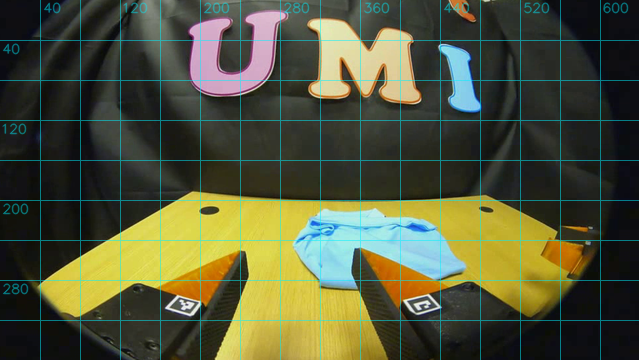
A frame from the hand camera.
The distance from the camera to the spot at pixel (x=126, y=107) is 46.4 centimeters.
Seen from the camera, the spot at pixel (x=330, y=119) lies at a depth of 56.1 centimeters.
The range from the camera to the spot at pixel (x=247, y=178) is 62.3 centimeters.
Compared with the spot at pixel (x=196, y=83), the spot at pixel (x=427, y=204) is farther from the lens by 15.4 centimeters.
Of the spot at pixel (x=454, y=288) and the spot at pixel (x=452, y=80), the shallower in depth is the spot at pixel (x=454, y=288).
